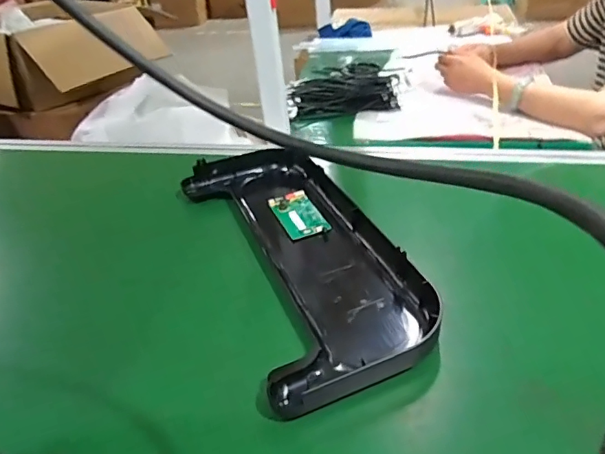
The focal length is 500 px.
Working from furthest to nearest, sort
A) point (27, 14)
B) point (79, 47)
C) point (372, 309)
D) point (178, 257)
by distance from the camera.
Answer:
1. point (27, 14)
2. point (79, 47)
3. point (178, 257)
4. point (372, 309)

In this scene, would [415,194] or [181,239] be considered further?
[415,194]

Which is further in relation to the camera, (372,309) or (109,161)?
(109,161)

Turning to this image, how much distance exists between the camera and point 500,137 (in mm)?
890

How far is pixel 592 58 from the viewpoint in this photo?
1150mm

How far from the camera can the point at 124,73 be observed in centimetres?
204.4

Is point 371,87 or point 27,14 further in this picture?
point 27,14

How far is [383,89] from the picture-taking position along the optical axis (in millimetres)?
1047

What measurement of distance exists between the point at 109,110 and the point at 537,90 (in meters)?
1.144

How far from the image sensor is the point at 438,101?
40.91 inches

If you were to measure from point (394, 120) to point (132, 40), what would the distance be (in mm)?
1390

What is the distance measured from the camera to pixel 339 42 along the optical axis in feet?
4.658

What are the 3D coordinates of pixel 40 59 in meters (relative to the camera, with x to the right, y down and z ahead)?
(-0.896, -0.575, 1.743)

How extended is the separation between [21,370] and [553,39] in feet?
4.185

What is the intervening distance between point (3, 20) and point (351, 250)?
86.13 inches

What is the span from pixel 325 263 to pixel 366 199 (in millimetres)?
260

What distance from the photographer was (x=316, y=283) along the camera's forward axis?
0.636m

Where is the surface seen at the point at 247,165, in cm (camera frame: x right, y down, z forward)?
(-9.4, -10.5, 84.8)

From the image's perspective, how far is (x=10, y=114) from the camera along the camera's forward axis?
1881 millimetres

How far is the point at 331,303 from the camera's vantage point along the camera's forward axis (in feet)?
1.989

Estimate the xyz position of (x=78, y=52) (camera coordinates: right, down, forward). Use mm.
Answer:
(-822, -640, 1857)

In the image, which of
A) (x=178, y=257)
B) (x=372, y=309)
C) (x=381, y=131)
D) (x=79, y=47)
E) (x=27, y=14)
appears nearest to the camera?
(x=372, y=309)

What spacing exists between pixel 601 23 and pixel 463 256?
0.690 metres
